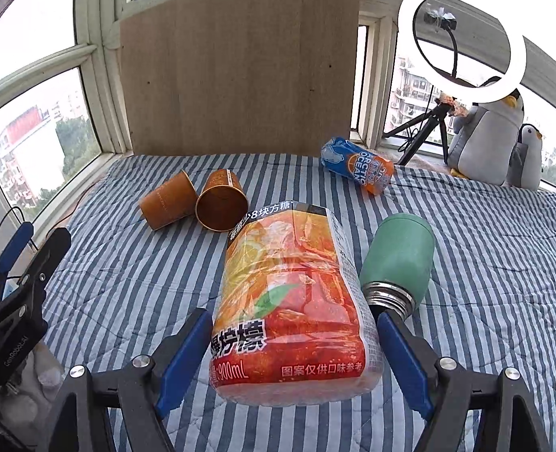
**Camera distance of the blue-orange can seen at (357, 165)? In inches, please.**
15.4 in

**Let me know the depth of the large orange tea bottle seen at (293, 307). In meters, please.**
0.091 m

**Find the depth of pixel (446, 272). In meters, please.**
0.278 m

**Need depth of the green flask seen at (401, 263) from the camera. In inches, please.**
8.5 in

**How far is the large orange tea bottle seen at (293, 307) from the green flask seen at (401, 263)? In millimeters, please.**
170 mm

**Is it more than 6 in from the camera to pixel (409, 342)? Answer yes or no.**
no

